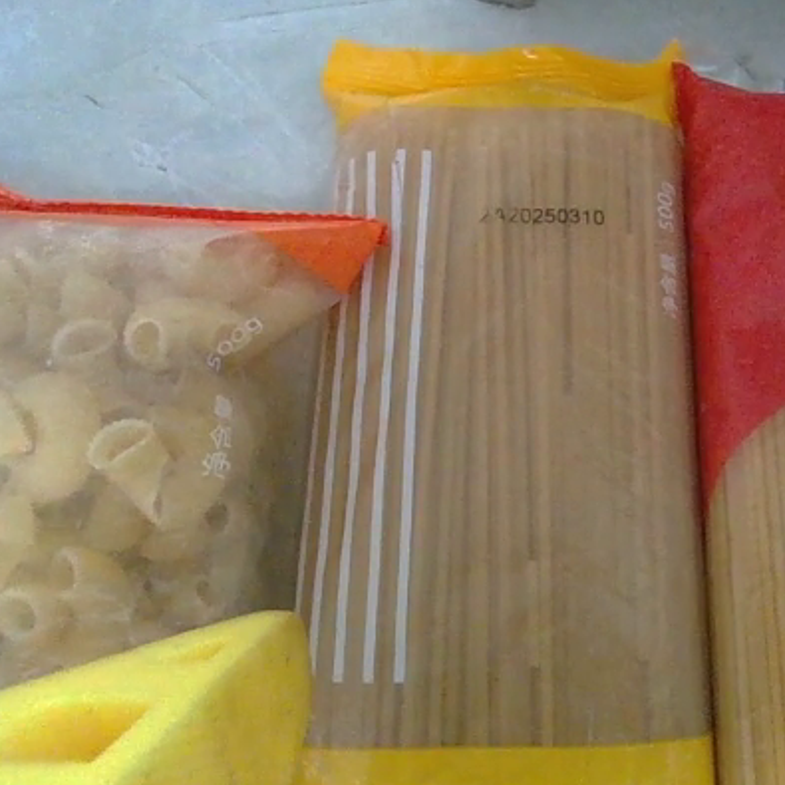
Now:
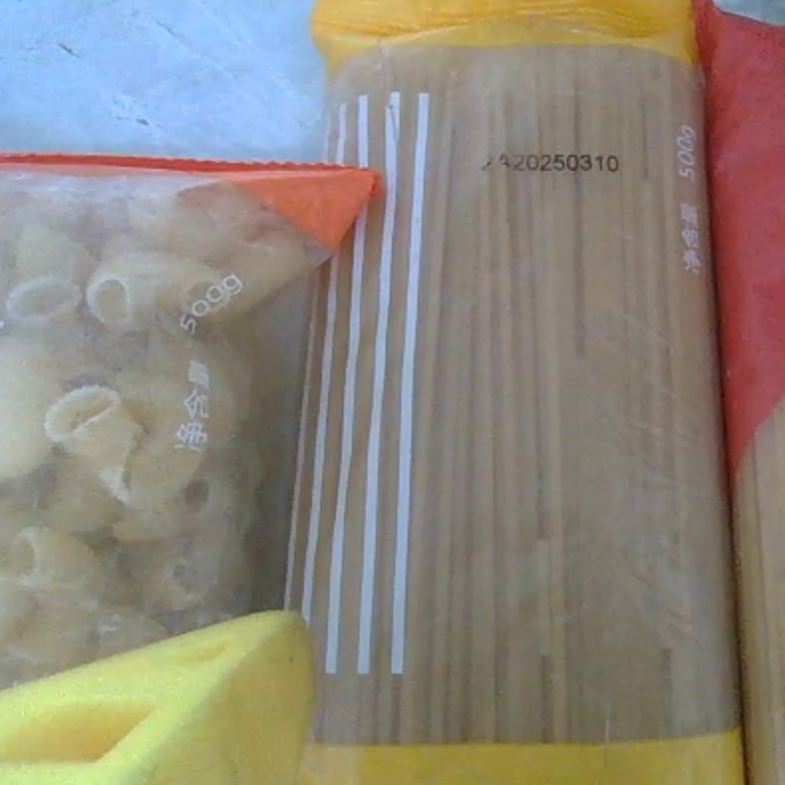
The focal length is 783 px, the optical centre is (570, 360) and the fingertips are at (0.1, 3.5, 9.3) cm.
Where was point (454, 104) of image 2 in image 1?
[454, 160]
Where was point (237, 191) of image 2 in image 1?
[258, 241]
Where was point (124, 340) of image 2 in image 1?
[158, 378]
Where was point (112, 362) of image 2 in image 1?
[146, 397]
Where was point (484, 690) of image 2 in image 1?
[479, 698]
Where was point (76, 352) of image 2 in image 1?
[114, 388]
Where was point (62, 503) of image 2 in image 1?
[98, 525]
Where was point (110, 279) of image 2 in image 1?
[146, 321]
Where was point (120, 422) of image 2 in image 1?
[153, 451]
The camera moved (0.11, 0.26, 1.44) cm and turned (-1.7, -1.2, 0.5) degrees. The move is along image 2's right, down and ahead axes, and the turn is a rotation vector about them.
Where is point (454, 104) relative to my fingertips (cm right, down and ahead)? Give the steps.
Same point in image 1: (454, 160)
Lens distortion: small
Corrected for the turn = (454, 160) rotated by (1.7, 1.2, -0.5) degrees = (468, 137)
Shift in y = 137 - 104 = 33 px
Pixels from centre = 137 - 360 = -223 px
Depth = (focal length * move down - pixels from centre * move ahead) / shift = (783 * 0.26 - (-223) * 1.44) / 33 = (203.58 - (-321.12)) / 33 = 524.7 / 33 = 15.9 cm
Right of the camera = (x - centre x) * depth / focal length = (454 - 570) * 15.9 / 783 = -2.4 cm
Down from the camera = (y - centre y) * depth / focal length = (104 - 360) * 15.9 / 783 = -5.2 cm
From the fingertips = (right, down, depth) - fingertips = (-2.4, -5.2, 15.9) - (0.1, 3.5, 9.3) = (-2.5, -8.7, 6.6) cm
Would closing now pinch that exact spot? no
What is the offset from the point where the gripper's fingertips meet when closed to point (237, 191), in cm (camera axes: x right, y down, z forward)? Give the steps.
Same point in image 1: (258, 241)
Lens distortion: small
Corrected for the turn = (258, 241) rotated by (1.7, 1.2, -0.5) degrees = (274, 221)
Shift in x = 274 - 237 = 37 px
Pixels from centre = 274 - 570 = -296 px
Depth = (focal length * move right - pixels from centre * move ahead) / shift = (783 * 0.11 - (-296) * 1.44) / 37 = (86.13 - (-426.24)) / 37 = 512.37 / 37 = 13.8 cm
Right of the camera = (x - centre x) * depth / focal length = (237 - 570) * 13.8 / 783 = -5.9 cm
Down from the camera = (y - centre y) * depth / focal length = (191 - 360) * 13.8 / 783 = -3.0 cm
From the fingertips = (right, down, depth) - fingertips = (-5.9, -3.0, 13.8) - (0.1, 3.5, 9.3) = (-6.0, -6.5, 4.5) cm
Would closing now pinch that exact spot? no
